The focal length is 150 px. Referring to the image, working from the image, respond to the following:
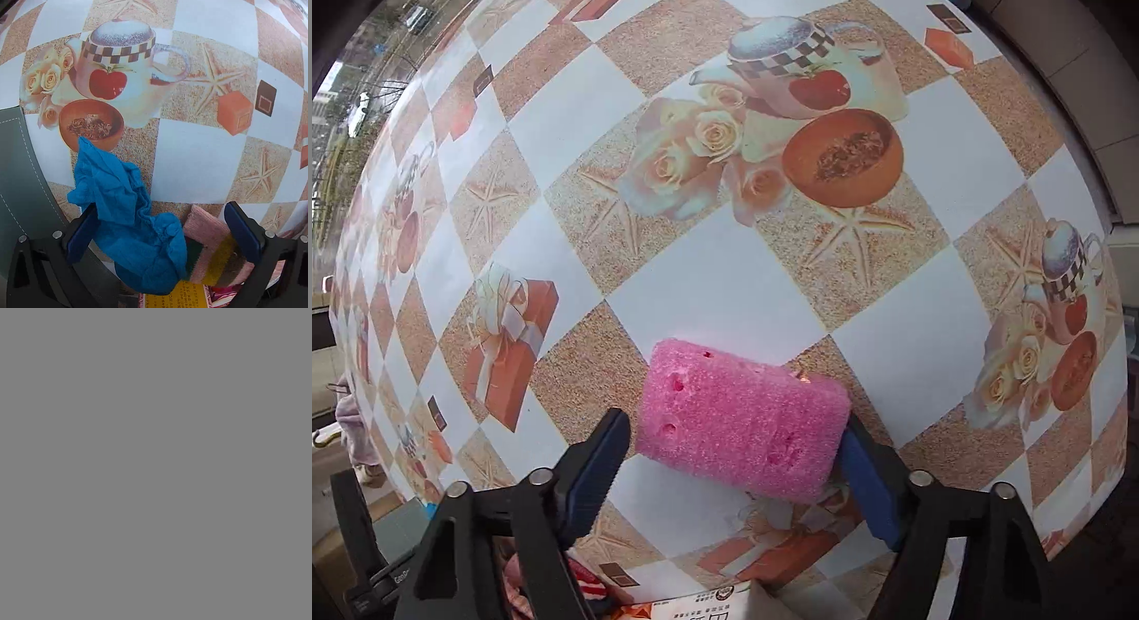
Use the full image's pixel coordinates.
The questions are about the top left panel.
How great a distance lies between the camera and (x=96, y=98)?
87 millimetres

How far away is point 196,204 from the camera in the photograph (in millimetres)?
112

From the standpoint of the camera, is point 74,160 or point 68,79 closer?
point 68,79

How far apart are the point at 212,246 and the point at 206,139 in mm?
83

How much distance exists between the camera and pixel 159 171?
0.103 m

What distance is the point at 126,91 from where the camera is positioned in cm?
8.5

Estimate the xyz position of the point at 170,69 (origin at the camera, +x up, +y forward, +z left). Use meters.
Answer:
(0.053, 0.079, -0.009)

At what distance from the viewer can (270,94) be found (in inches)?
3.10

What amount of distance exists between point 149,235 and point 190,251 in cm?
4.0

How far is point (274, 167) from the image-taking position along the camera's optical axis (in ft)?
0.326

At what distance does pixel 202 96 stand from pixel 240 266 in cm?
13.0

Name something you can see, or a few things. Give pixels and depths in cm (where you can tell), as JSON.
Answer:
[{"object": "grey mat", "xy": [6, 166]}, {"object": "tabletop", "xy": [191, 161], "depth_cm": 10.0}, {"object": "yellow packet", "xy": [176, 296]}, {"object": "blue cloth", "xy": [129, 213], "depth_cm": 8.6}]

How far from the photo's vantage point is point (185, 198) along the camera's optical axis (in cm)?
11.0

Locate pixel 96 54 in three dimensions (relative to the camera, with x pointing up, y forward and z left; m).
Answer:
(0.067, 0.076, 0.040)

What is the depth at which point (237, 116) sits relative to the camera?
3.43 inches

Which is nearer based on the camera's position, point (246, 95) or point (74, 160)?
point (246, 95)

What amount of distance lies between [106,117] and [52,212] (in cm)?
10.5
